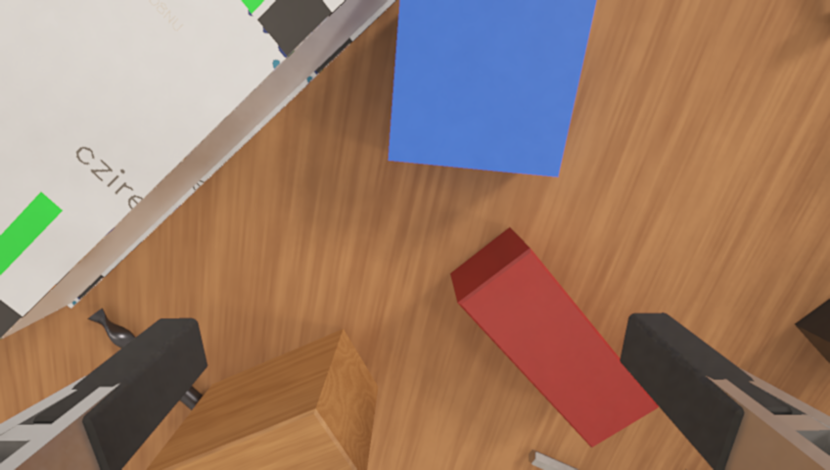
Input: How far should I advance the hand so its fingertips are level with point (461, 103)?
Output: 0.034 meters.
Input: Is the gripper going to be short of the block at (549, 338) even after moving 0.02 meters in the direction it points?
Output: Yes.
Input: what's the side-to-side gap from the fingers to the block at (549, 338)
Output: 0.050 meters to the right.
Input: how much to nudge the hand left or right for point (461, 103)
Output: 0.014 meters to the right.
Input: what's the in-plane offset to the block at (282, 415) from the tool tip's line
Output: 0.045 meters to the left, 0.043 meters down.
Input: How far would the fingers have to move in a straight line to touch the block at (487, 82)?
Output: 0.075 meters.
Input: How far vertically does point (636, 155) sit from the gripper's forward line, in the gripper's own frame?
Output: 0.040 meters up.
